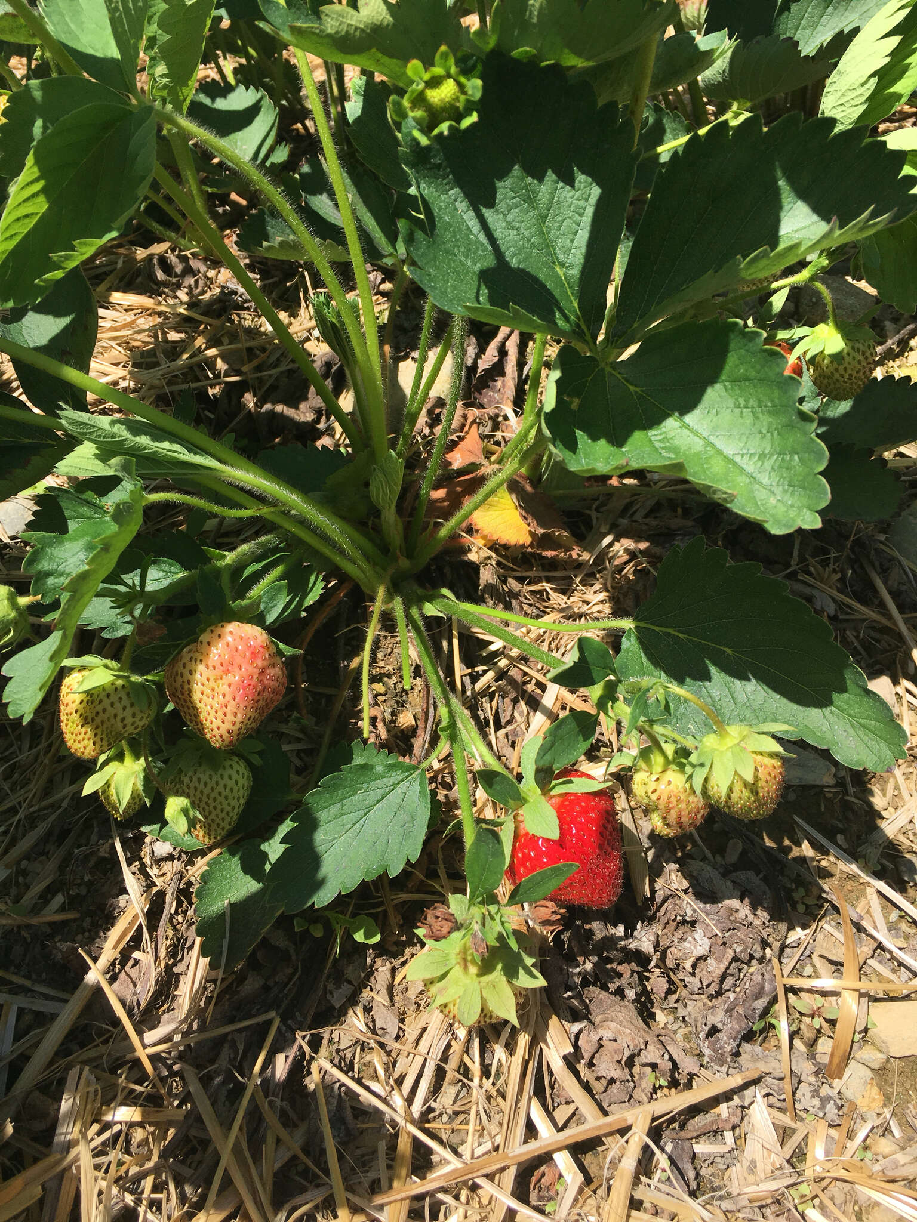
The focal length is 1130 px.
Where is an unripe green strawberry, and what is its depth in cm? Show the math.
Pixel: (226, 682)
Opposite edges: (193, 728), (263, 629)
Size in pixels = √((263 − 193)² + (728 − 629)²) = 121 px
Actual size ≈ 2.8 cm
Depth = focal length × actual size / size in pixels = 1130 × 2.8 / 121 = 26.1 cm
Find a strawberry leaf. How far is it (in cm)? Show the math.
Pixel: (525, 203)
Opposite edges: (502, 323), (547, 68)
Size in pixels = √((547 − 502)² + (323 − 68)²) = 259 px
Actual size ≈ 5.6 cm
Depth = focal length × actual size / size in pixels = 1130 × 5.6 / 259 = 24.4 cm
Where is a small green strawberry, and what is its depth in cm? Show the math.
Pixel: (205, 791)
Opposite edges: (203, 742), (207, 844)
Size in pixels = √((207 − 203)² + (844 − 742)²) = 102 px
Actual size ≈ 2.5 cm
Depth = focal length × actual size / size in pixels = 1130 × 2.5 / 102 = 27.7 cm
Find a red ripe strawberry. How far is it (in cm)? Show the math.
Pixel: (576, 847)
Opposite edges: (572, 769), (578, 903)
Size in pixels = √((578 − 572)² + (903 − 769)²) = 134 px
Actual size ≈ 3.3 cm
Depth = focal length × actual size / size in pixels = 1130 × 3.3 / 134 = 27.8 cm
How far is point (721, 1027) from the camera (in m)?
0.297
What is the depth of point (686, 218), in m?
0.246
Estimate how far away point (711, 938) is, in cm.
30.3
